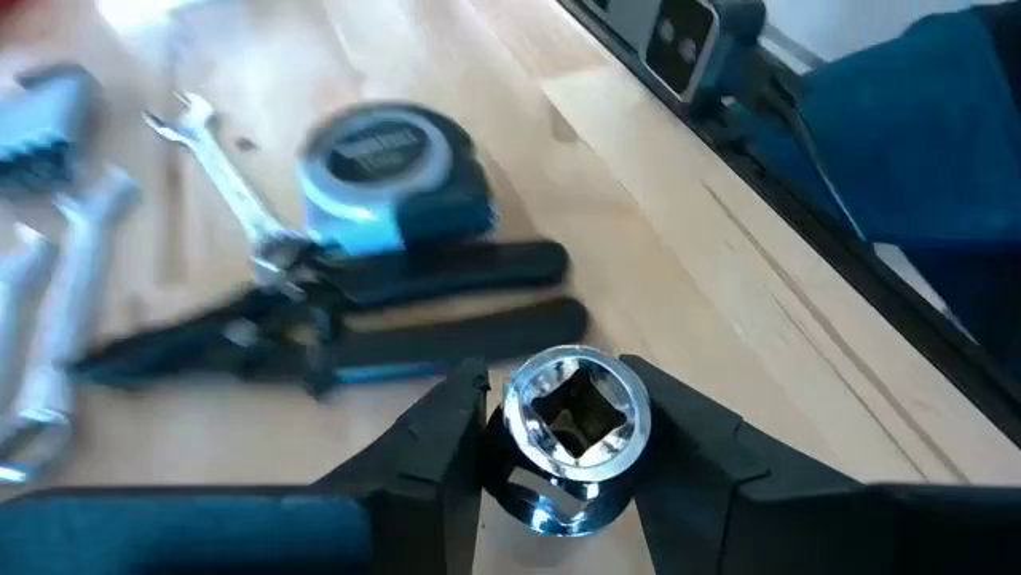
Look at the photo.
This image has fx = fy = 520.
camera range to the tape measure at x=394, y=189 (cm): 18.3
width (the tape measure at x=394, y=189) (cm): 6.4
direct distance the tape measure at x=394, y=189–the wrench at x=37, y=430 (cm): 13.3
